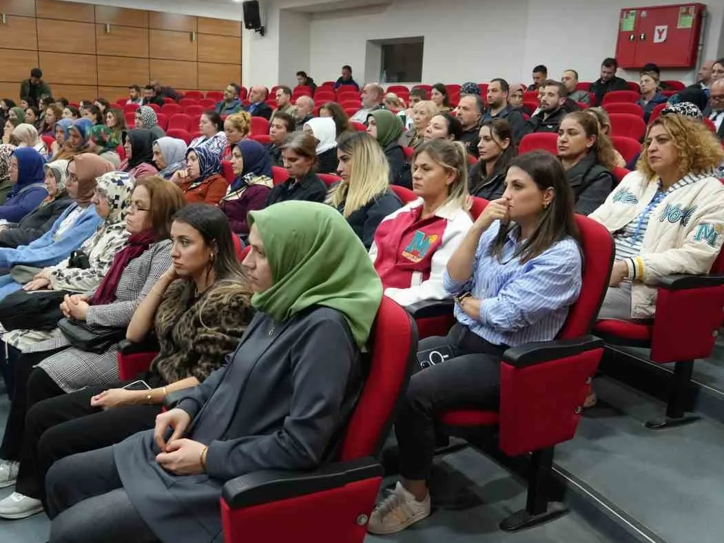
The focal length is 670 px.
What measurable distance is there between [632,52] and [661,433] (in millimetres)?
7051

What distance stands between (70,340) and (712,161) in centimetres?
232

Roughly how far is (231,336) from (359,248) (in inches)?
19.8

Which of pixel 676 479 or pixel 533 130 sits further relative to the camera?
pixel 533 130

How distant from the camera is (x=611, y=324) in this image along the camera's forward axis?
2.34 metres

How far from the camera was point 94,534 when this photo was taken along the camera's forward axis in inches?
48.4

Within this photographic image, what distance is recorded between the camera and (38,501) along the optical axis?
1.91 m

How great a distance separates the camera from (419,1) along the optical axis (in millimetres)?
11044

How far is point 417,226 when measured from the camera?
2.42m

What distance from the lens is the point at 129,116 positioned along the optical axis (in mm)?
9198

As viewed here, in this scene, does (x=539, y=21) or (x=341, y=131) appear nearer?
(x=341, y=131)

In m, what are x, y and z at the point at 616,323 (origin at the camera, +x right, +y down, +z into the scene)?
(0.86, 0.18, 2.34)

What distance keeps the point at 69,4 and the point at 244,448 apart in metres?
13.0

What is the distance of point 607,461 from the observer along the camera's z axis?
2116mm

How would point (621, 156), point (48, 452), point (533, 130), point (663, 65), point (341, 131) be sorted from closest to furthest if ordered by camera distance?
point (48, 452) → point (621, 156) → point (341, 131) → point (533, 130) → point (663, 65)

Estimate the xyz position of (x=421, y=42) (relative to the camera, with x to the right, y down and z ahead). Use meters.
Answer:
(0.96, -3.81, 11.41)

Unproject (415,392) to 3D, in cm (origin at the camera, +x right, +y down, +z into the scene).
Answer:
(14, 32, 175)

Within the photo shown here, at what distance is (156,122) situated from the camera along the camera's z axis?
6.14m

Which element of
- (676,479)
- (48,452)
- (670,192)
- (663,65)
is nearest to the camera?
(48,452)

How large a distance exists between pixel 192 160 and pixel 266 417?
2354mm

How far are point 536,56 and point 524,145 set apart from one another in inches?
246

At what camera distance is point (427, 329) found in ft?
7.24
